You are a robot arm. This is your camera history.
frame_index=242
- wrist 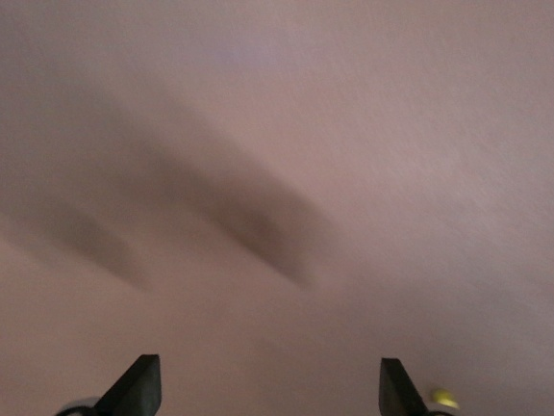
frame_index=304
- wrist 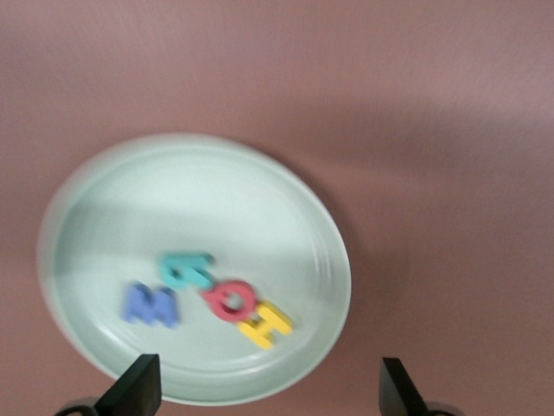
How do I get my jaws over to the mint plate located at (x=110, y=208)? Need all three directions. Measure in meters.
0.110 m left, 0.073 m up and 0.084 m forward
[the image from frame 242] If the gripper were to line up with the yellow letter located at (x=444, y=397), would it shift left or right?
right
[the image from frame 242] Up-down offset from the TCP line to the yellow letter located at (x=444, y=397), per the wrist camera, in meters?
0.051 m down
